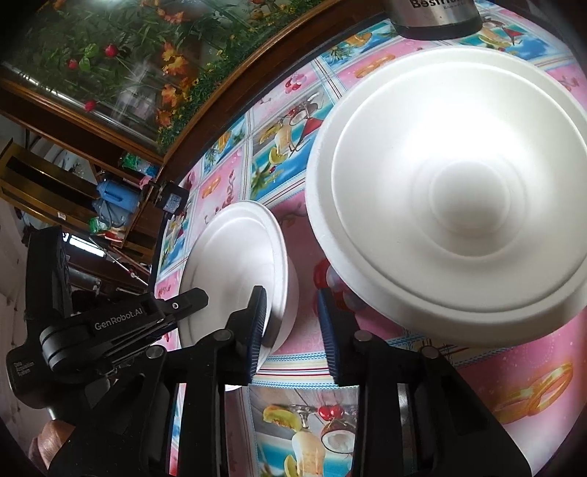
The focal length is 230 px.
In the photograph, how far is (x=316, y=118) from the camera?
0.21m

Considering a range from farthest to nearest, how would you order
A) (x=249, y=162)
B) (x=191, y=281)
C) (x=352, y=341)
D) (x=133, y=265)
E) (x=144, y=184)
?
(x=133, y=265)
(x=144, y=184)
(x=249, y=162)
(x=191, y=281)
(x=352, y=341)

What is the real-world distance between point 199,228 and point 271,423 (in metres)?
0.27

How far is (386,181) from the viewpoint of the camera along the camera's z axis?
119 millimetres

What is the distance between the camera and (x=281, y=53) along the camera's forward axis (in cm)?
71.6

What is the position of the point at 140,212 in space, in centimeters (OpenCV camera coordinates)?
(-101.0, -18.4, 127.3)

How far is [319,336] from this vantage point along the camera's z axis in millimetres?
131

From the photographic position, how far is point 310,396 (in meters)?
0.12

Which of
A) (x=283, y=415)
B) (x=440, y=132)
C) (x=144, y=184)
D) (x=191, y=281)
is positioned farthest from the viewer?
(x=144, y=184)

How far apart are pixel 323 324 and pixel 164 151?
141.6 cm

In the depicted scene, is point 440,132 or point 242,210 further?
point 242,210

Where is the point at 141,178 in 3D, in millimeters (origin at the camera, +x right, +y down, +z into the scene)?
(-976, -403, 1214)

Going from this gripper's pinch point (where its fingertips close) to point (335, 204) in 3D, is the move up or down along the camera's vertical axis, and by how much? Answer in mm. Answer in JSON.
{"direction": "up", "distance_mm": 51}

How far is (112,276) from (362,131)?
393.8cm

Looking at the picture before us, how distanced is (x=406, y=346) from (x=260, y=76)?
107.3cm

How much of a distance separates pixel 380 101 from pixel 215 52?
108.7 cm

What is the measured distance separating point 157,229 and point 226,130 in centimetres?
138.3

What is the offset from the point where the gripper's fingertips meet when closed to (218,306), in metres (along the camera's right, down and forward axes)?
(-0.065, 0.022, 0.058)

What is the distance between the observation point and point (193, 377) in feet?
0.19

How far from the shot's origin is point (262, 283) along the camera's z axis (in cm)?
17.1

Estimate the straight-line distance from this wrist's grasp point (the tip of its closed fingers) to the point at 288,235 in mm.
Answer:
65

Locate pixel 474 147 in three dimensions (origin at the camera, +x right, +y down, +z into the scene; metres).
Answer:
(0.109, -0.054, 0.092)

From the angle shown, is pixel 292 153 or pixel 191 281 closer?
pixel 191 281

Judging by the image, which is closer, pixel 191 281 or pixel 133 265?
pixel 191 281

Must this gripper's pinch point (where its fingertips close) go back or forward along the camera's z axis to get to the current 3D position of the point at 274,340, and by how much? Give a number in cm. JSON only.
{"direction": "back", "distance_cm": 2.5}

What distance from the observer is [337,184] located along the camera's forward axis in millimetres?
101

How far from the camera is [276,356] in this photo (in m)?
0.15
